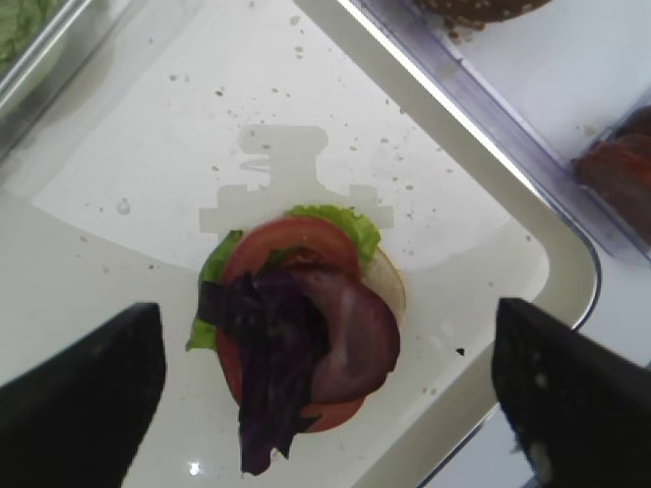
please estimate depth for the dark purple cabbage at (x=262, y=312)
Report lengths in cm. Round it.
roughly 18 centimeters
Advance the TCP 15 centimeters along its approach direction: would it remain short of the tomato slice at (x=315, y=234)? Write 1 for yes and 0 for no.
0
Please report the left/right offset of the dark purple cabbage from the gripper. Report lengths in cm. Round it.
2 centimeters to the left
Is the lettuce at (x=358, y=228) beyond where the jaws end up after a 5 centimeters advance along their pointing direction? Write 1 for yes and 0 for no.
1
Do you need to move left to be aligned with the lettuce at (x=358, y=228)? Write 1 for yes and 0 for no.
0
